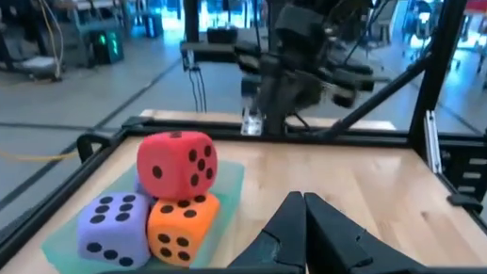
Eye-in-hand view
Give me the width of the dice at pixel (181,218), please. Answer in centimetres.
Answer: It measures about 7.6 centimetres.
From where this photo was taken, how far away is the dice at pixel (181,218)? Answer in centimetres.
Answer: The camera is 37.8 centimetres from the dice at pixel (181,218).
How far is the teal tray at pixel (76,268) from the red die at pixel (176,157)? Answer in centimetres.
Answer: Close to 16.4 centimetres.
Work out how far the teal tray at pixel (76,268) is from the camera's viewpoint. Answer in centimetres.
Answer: Roughly 33.9 centimetres.
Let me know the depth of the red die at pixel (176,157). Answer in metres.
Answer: I'd estimate 0.372 metres.
